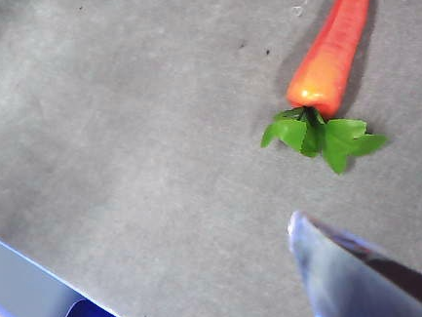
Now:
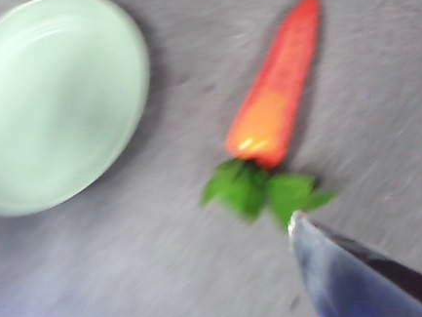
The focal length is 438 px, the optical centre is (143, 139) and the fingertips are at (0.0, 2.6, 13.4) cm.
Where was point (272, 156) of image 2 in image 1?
[329, 107]
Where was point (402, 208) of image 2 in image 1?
out of view
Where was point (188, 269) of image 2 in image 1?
[245, 206]
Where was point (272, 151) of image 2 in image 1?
[329, 103]
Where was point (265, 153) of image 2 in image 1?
[322, 105]
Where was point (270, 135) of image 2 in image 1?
[327, 89]
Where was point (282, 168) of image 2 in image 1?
[337, 118]
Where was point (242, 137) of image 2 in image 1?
[301, 89]
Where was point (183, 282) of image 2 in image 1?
[241, 215]
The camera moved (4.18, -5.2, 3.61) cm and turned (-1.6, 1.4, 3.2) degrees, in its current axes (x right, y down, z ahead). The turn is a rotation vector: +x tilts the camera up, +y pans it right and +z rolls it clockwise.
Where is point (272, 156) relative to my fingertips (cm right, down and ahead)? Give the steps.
Same point in image 1: (329, 107)
Lens distortion: small
Corrected for the turn = (329, 107) rotated by (1.6, -1.4, -3.2) degrees = (315, 85)
Shift in y = 85 - 156 = -71 px
Pixels from centre = 85 - 139 = -54 px
Depth = (focal length * move down - pixels from centre * move ahead) / shift = (438 * (-5.2) - (-54) * 3.61) / (-71) = (-2277.6 - (-194.94)) / (-71) = -2082.66 / (-71) = 29.3 cm
Right of the camera = (x - centre x) * depth / focal length = (272 - 143) * 29.3 / 438 = 8.6 cm
Down from the camera = (y - centre y) * depth / focal length = (156 - 139) * 29.3 / 438 = 1.1 cm
From the fingertips = (right, down, depth) - fingertips = (8.6, 1.1, 29.3) - (0.0, 2.6, 13.4) = (8.6, -1.5, 15.9) cm
If I closed now, would that point be between the fingertips? no
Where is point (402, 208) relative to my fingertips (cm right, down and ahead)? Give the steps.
Same point in image 1: out of view, so can't triangulate
Estimated depth ≈ 28.0 cm
Right of the camera = (x - centre x) * depth / focal length = (402 - 143) * 28.0 / 438 = 16.6 cm
Down from the camera = (y - centre y) * depth / focal length = (208 - 139) * 28.0 / 438 = 4.4 cm
From the fingertips = (right, down, depth) - fingertips = (16.6, 4.4, 28.0) - (0.0, 2.6, 13.4) = (16.6, 1.8, 14.6) cm
If I closed now, would that point be between the fingertips? no
